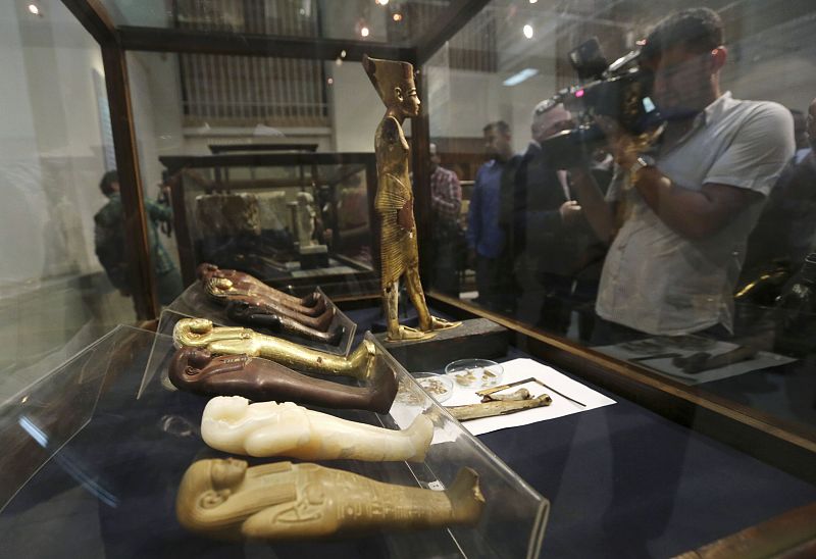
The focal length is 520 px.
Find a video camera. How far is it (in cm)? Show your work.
Pixel: (603, 100)
Edge pixels: (556, 164), (640, 51)
Size in pixels = sqrt((640 - 556)^2 + (164 - 51)^2) = 141 px
Physical size ≈ 37.8 cm
Depth = focal length * physical size / size in pixels = 520 * 37.8 / 141 = 139.4 cm
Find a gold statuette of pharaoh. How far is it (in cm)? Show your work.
Pixel: (398, 199)
Edge pixels: (388, 60), (408, 338)
Size in pixels = sqrt((408 - 388)^2 + (338 - 60)^2) = 279 px
Physical size ≈ 66.8 cm
Depth = focal length * physical size / size in pixels = 520 * 66.8 / 279 = 124.5 cm
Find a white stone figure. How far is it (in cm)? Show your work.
Pixel: (307, 433)
Edge pixels: (201, 422), (429, 445)
Size in pixels = sqrt((429 - 201)^2 + (445 - 422)^2) = 229 px
Physical size ≈ 31.0 cm
Depth = focal length * physical size / size in pixels = 520 * 31.0 / 229 = 70.4 cm
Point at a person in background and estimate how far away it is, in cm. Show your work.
Pixel: (684, 192)
Edge pixels: (651, 333), (718, 17)
Size in pixels = sqrt((718 - 651)^2 + (333 - 17)^2) = 323 px
Physical size ≈ 75.3 cm
Depth = focal length * physical size / size in pixels = 520 * 75.3 / 323 = 121.2 cm
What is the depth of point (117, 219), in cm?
174.6
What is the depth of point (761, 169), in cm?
106.5
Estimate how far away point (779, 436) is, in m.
0.81
